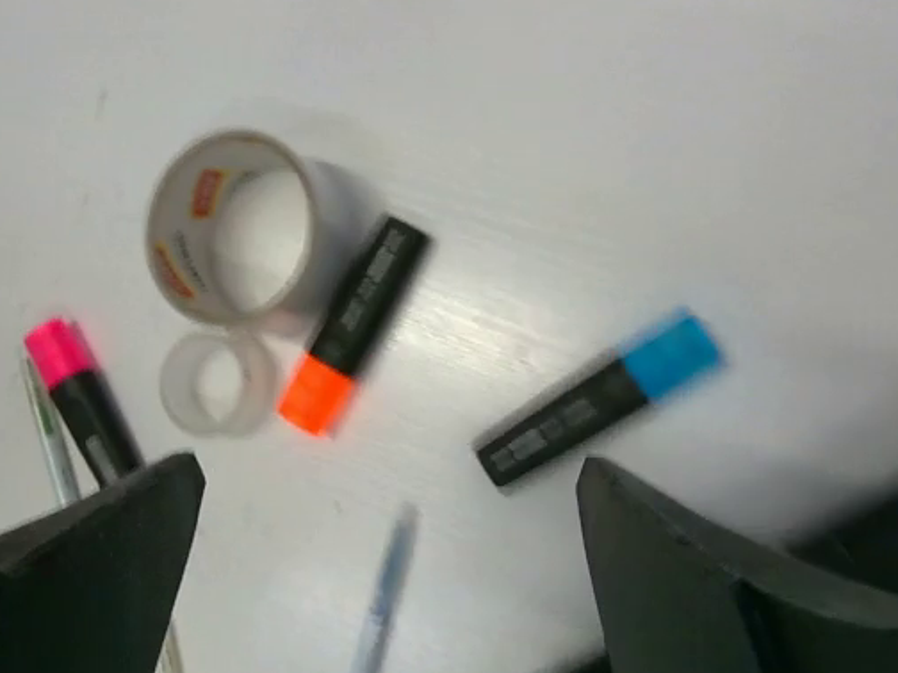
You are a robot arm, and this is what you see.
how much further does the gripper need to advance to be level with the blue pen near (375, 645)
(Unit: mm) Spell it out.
Thirty-four millimetres

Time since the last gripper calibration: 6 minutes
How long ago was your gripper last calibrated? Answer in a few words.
6 minutes ago

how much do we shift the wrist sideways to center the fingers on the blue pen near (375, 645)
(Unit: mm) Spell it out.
Left twelve millimetres

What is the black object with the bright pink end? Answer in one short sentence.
It is a highlighter marker.

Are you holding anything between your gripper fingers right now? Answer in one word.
No

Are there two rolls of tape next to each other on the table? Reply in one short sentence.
Yes, a larger roll and a smaller roll sit side by side.

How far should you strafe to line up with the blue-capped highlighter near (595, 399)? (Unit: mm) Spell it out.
Right seventy-nine millimetres

